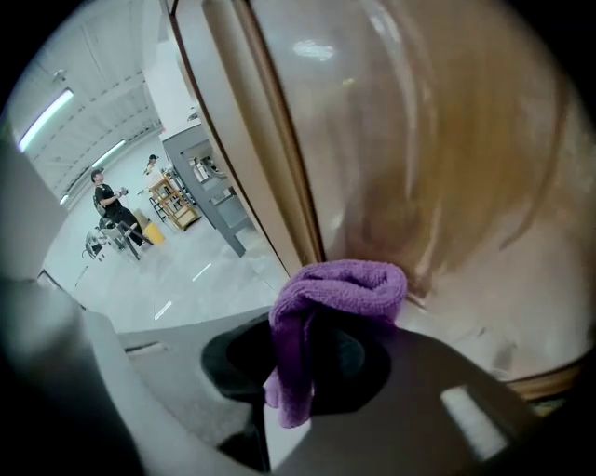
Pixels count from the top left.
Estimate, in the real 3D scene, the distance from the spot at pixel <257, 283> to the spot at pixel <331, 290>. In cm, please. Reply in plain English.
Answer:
The straight-line distance between the spot at pixel <257, 283> and the spot at pixel <331, 290> is 70.8 cm.
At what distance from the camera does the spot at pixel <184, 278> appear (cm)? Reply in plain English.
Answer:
In this image, the depth of the spot at pixel <184, 278> is roughly 90.5 cm.
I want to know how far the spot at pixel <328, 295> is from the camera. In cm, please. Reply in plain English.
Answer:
The spot at pixel <328, 295> appears at a camera distance of 7.4 cm.
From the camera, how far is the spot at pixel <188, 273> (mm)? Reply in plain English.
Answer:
In this image, the depth of the spot at pixel <188, 273> is roughly 931 mm.
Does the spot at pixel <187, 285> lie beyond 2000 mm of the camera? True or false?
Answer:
false
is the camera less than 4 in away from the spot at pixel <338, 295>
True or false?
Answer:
true
